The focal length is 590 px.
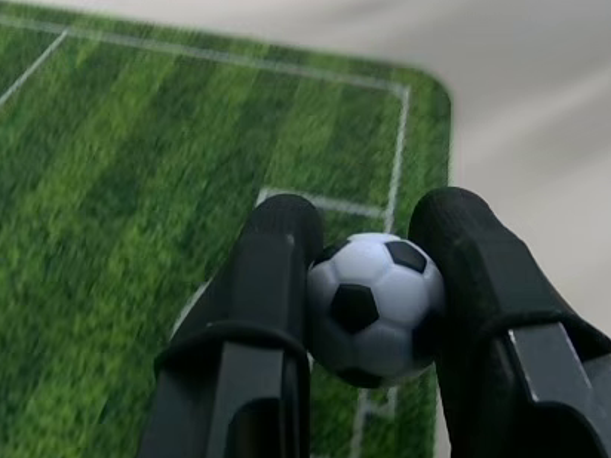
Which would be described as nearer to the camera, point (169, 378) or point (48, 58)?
point (169, 378)

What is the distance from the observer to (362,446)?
0.337ft

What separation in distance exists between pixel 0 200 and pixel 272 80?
0.260 feet

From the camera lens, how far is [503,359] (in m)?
0.063

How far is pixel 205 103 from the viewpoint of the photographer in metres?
0.164

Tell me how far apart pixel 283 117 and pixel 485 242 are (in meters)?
0.094

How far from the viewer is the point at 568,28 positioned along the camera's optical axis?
7.74 inches

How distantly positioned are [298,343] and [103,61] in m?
0.143

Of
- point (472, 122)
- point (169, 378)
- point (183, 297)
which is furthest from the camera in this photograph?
point (472, 122)

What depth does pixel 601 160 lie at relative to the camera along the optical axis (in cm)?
15.0

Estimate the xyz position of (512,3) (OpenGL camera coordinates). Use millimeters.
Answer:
(76, 83, -207)

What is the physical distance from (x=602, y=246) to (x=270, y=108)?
0.300 feet

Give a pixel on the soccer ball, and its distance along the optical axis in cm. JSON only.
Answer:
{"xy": [372, 304], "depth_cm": 7.7}

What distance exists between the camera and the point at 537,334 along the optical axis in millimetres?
64

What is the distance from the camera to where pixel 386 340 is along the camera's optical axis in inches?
3.03

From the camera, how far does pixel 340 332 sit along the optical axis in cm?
7.9

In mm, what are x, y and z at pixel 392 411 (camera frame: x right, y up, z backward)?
(16, -33, -107)

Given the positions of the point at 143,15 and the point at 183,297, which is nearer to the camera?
the point at 183,297
